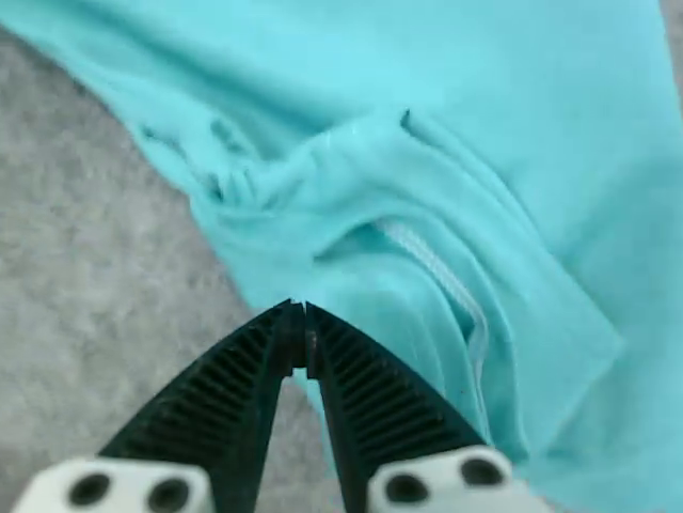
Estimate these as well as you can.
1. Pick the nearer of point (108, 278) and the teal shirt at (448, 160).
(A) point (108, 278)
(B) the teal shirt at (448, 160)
B
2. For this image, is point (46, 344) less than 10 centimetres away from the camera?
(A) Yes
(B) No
B
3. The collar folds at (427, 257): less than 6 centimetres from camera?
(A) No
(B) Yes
A
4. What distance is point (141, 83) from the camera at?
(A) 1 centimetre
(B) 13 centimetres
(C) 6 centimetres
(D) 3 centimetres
B
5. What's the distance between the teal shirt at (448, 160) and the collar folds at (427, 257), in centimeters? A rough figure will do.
3 centimetres
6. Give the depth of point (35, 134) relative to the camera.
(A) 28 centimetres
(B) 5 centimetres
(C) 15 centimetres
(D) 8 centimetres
C
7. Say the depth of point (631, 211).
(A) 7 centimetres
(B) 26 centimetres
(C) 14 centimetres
C
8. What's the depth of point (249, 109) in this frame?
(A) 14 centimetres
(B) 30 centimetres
A
